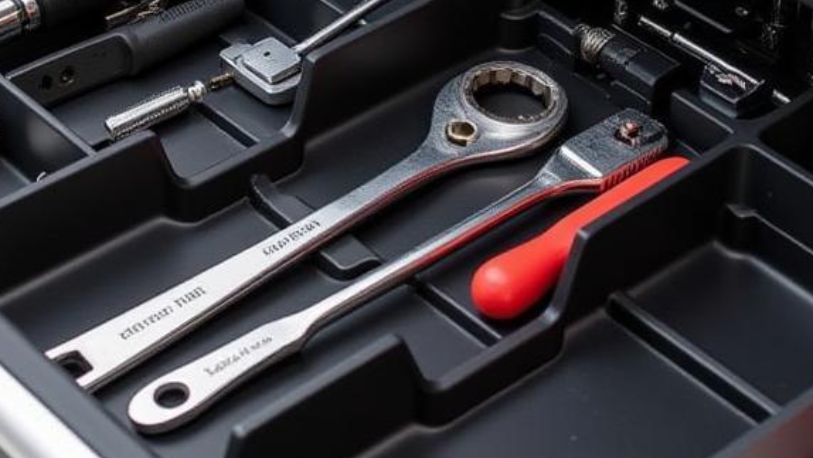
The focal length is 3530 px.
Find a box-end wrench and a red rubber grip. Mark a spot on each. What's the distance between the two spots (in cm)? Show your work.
Box-end wrench: at (295, 331), depth ≈ 131.7 cm
Red rubber grip: at (553, 248), depth ≈ 134.6 cm
Gap in the image plane ≈ 10.2 cm
Depth gap = 134.6 - 131.7 = 2.9 cm
Straight-line distance = sqrt(gap in the image plane^2 + depth gap^2) = sqrt(10.2^2 + 2.9^2) = 10.6 cm
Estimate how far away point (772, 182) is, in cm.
136.0
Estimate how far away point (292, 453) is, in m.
1.25
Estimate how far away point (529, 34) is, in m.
1.47
